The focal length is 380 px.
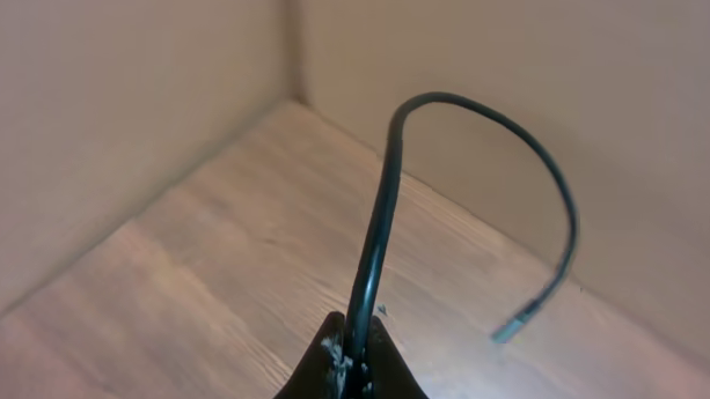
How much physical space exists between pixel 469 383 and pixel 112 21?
0.648 m

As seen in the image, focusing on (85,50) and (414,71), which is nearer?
(85,50)

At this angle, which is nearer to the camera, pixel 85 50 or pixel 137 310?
pixel 85 50

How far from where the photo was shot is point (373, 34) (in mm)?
540

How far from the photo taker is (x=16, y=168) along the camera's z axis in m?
0.448

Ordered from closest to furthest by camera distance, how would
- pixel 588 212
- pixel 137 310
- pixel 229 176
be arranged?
pixel 588 212, pixel 137 310, pixel 229 176

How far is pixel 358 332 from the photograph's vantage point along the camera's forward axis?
8.0 centimetres

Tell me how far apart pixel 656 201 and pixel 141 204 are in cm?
73.9

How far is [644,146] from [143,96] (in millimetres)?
631

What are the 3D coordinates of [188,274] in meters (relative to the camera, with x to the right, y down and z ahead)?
(-0.255, 0.115, 0.576)

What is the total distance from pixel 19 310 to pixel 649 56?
0.829 metres

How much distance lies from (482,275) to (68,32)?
631mm

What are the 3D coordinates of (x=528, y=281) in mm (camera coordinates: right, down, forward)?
(278, 132, 597)

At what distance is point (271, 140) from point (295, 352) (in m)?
0.393

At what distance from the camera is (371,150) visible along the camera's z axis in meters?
0.726

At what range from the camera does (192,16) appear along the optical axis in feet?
1.734

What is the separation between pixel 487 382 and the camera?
514 mm

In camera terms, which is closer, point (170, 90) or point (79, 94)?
point (79, 94)

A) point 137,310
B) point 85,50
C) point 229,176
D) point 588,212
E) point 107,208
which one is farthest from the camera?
point 229,176

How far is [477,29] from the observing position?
433 millimetres

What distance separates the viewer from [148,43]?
1.630ft

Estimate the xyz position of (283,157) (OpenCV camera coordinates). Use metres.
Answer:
(-0.134, -0.078, 0.705)

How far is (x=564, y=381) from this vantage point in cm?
51.9
